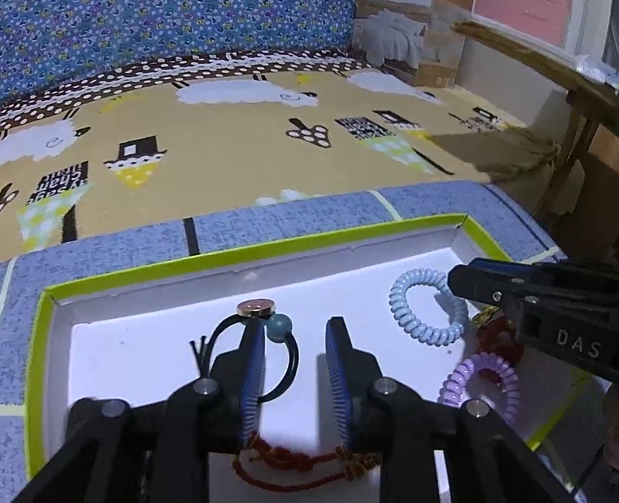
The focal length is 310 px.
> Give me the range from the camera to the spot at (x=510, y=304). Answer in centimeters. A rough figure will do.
~12 cm
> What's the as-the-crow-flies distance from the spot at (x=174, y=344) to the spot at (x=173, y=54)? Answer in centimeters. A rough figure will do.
~113 cm
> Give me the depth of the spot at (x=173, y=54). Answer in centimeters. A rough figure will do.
~87 cm
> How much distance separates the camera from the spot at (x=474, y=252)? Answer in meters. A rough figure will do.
~0.21 m
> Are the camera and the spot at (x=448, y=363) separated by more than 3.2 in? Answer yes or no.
Yes
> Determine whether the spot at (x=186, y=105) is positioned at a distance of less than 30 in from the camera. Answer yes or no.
Yes
